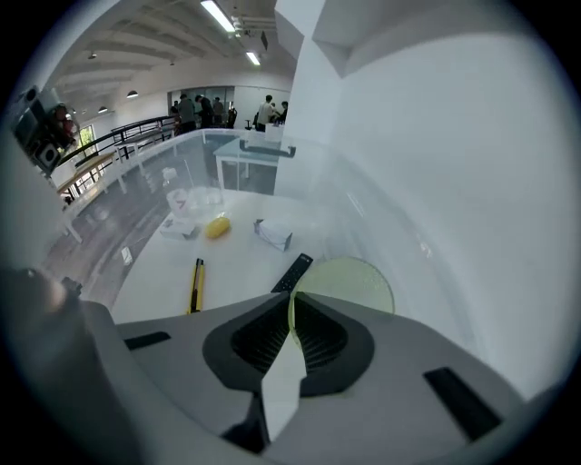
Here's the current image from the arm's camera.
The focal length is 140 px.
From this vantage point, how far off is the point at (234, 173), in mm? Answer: Roughly 431 mm.
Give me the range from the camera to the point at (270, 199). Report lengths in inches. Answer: I'd estimate 22.6 in.
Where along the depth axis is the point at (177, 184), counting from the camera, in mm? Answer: Approximately 336 mm.
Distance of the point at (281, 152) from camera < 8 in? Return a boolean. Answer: False
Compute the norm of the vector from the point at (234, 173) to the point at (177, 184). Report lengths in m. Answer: Just about 0.188 m.
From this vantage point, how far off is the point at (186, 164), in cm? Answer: Approximately 30.6 cm.
